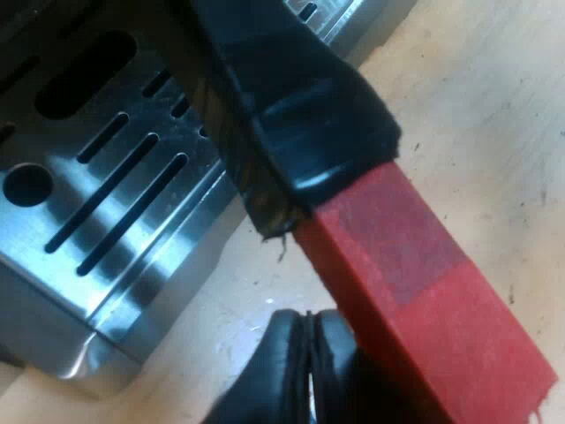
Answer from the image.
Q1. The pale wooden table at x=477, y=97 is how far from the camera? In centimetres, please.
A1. 35.9 cm.

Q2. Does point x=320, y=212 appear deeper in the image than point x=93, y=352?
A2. No.

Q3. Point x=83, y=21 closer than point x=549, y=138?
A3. Yes.

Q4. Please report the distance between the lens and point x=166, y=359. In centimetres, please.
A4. The camera is 26.1 cm from point x=166, y=359.

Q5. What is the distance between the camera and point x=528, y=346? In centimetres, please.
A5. The depth is 8.2 cm.

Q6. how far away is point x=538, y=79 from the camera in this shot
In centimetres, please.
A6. I'd estimate 37.5 cm.

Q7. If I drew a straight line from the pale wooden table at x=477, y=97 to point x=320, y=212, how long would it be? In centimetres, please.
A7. My estimate is 31.3 cm.

